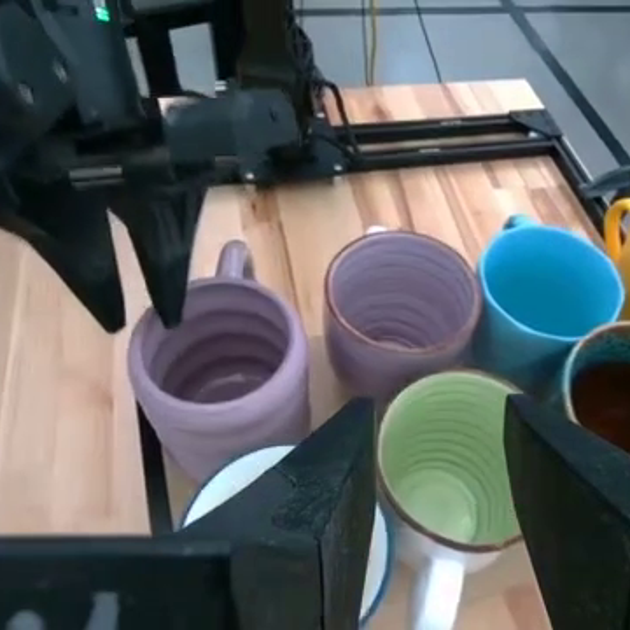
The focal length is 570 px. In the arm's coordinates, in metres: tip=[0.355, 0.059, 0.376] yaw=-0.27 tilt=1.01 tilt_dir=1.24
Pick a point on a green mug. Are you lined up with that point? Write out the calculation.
Green mug: at (440, 464)
Spot straight below the gripper: (385, 583)
Gap right in the image ≈ 0.033 m
Gap up in the image ≈ 0.071 m
Image right, in the arm's axes = (cos(yaw), sin(yaw)) = (cos(-0.27), sin(-0.27)) = (0.964, -0.267)
Image up, in the arm's axes = (-sin(yaw), cos(yaw)) = (0.267, 0.964)
Move = gap right × image right + gap up × image up = 0.033 × (0.964, -0.267) + 0.071 × (0.267, 0.964) = (0.051, 0.060) m
Target = tip + move = (0.355, 0.059) + (0.051, 0.060) = (0.406, 0.119) m
Length of the move = √(0.051² + 0.060²) = 0.079 m
Lined up (within 0.02 m)? 0.079 ≥ 0.02, so no
